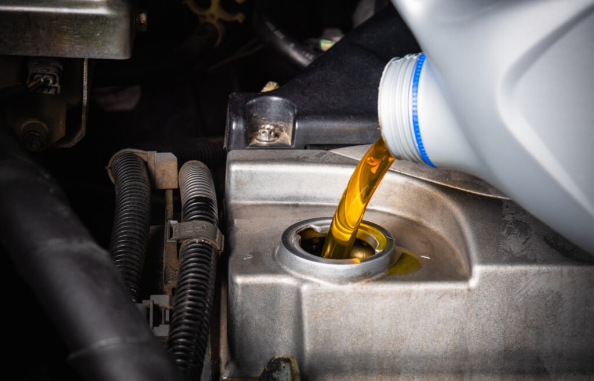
The ribbed rubber hose at pixel 194,275 and the blue stripe on bottle at pixel 416,111 sit about 12.0 cm from each other.
distance from the hose clamp at pixel 196,232 to point 298,180 is roughly 7.8 cm
A straight line from the engine oil filler neck at pixel 337,270 to the black rubber hose at pixel 130,220 would be 10.5 cm long.
Between the black rubber hose at pixel 130,220 and the blue stripe on bottle, the more distant from the lens is the black rubber hose.
